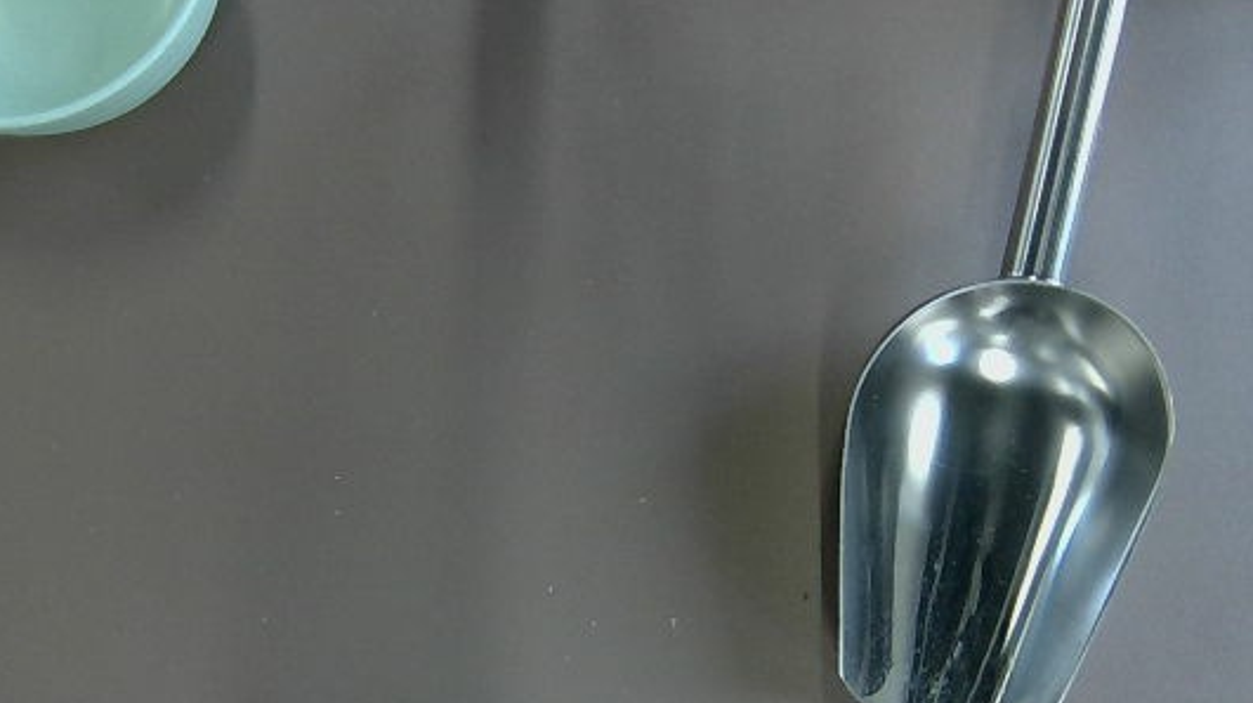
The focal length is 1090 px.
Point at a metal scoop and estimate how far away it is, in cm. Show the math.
Pixel: (1011, 409)
Opposite edges: (915, 312), (1169, 400)
Size in pixels = sqrt((1169 - 915)**2 + (400 - 312)**2) = 269 px
Physical size ~ 8.0 cm
Depth = focal length * physical size / size in pixels = 1090 * 8.0 / 269 = 32.4 cm
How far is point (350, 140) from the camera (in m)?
0.384
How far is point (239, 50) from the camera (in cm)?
38.7
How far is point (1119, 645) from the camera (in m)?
0.366
